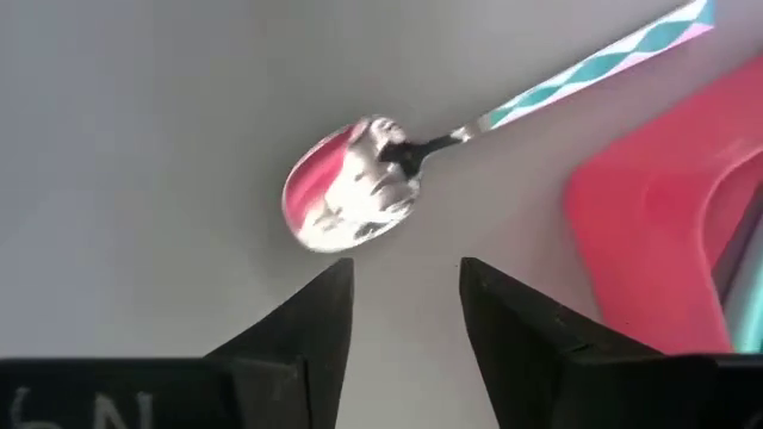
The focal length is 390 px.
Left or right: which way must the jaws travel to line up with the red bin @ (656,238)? Confirmed: right.
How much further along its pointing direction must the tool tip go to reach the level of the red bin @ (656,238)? 2.5cm ahead.
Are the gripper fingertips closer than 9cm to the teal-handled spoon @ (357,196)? yes
